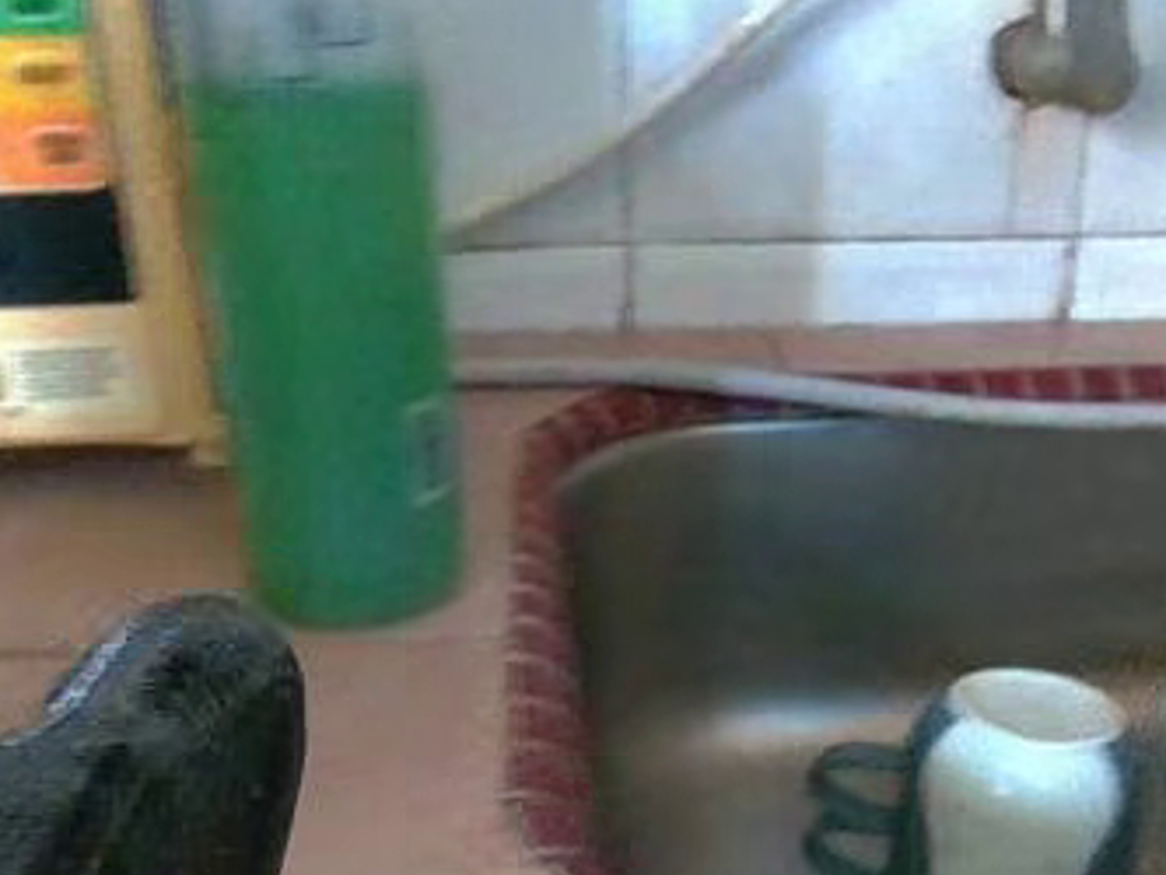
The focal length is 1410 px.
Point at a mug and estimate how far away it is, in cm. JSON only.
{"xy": [992, 824], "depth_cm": 42.7}
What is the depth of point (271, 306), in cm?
31.9
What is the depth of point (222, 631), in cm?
9.3
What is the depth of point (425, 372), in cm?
34.1
